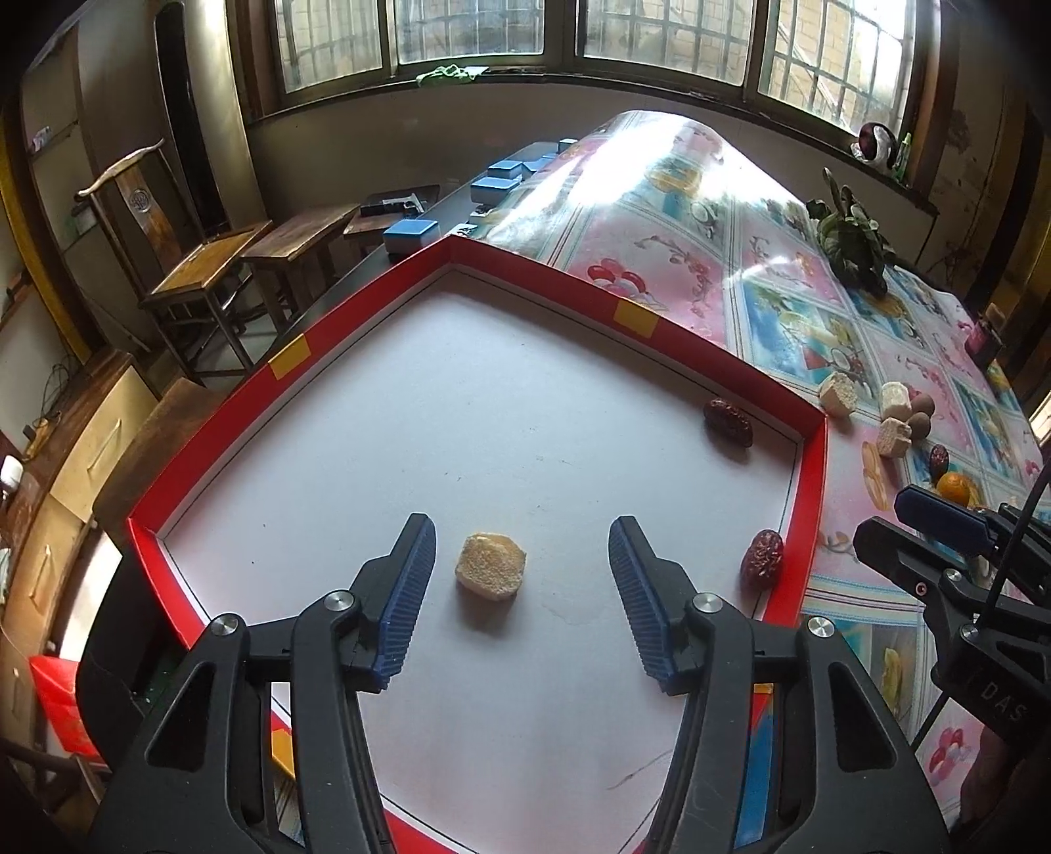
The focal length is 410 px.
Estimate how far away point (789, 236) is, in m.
0.378
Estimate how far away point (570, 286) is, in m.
0.227
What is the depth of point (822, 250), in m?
0.378
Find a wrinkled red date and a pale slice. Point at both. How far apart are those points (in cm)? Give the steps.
Wrinkled red date: pixel (760, 567), depth ≈ 14.2 cm
Pale slice: pixel (491, 567), depth ≈ 13.8 cm
Gap across the image ≈ 11.3 cm
Depth gap = 14.2 - 13.8 = 0.4 cm
Total distance = √(gap across the image² + depth gap²) = √(11.3² + 0.4²) = 11.3 cm
